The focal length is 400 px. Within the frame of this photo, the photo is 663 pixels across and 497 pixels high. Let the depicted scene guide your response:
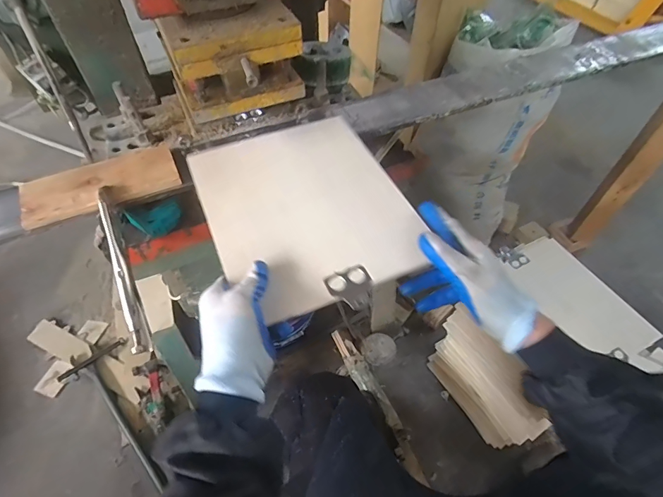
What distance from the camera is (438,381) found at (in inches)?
51.70

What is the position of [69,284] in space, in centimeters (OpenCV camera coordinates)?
(-98.8, 13.7, 149.0)

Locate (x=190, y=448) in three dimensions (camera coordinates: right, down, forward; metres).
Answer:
(-0.109, 0.154, 0.304)

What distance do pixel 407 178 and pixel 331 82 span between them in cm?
85.1

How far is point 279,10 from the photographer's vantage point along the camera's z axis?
0.519m

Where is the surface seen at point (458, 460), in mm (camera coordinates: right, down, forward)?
(382, 636, 1185)

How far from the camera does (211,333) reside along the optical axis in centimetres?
38.5

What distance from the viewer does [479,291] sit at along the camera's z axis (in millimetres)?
402

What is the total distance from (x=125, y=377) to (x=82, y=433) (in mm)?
196

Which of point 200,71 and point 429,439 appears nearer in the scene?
point 200,71

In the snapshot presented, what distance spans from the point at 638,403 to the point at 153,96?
0.878 m

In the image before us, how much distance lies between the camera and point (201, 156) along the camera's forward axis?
573 mm

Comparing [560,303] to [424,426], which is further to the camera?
[424,426]

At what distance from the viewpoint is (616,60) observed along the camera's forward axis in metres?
0.810

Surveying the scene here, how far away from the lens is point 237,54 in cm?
49.3

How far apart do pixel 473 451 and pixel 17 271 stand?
1.732 meters

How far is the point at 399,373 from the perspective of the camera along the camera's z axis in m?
1.293

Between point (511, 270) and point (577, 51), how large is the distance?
499 mm

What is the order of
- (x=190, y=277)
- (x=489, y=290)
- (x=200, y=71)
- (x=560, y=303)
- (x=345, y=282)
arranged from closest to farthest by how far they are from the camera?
(x=489, y=290), (x=345, y=282), (x=200, y=71), (x=190, y=277), (x=560, y=303)

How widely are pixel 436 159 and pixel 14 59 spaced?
117.2 cm

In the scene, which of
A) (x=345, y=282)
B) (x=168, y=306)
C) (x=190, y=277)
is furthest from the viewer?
(x=168, y=306)

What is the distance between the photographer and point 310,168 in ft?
1.909

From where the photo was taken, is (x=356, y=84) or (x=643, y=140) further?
(x=356, y=84)
